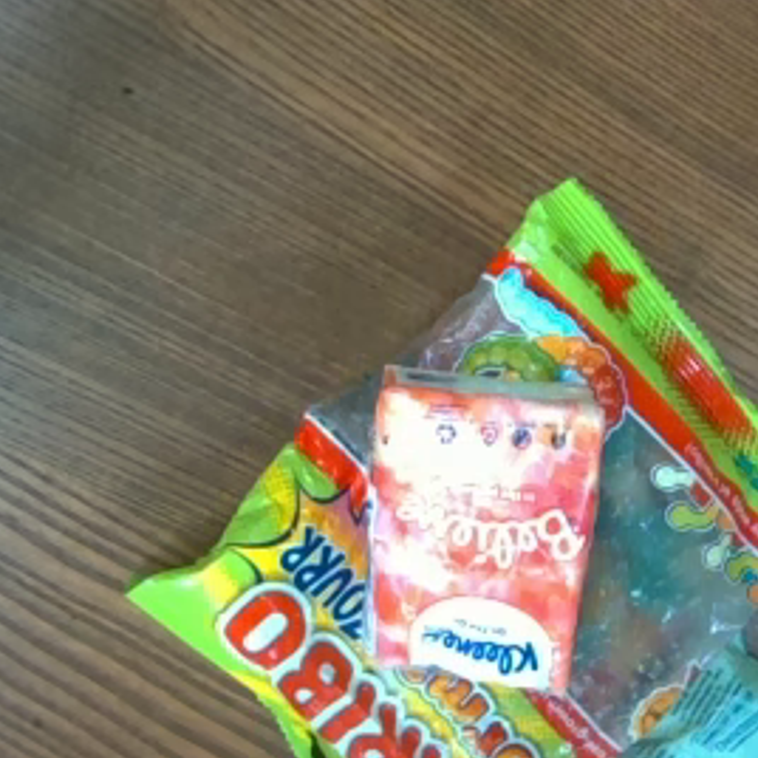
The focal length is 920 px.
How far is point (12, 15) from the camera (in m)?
0.24
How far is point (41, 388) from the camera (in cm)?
25.5
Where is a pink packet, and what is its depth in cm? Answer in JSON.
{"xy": [487, 448], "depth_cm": 20.8}
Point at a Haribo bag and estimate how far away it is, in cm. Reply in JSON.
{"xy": [431, 748], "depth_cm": 24.9}
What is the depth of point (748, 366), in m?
0.27
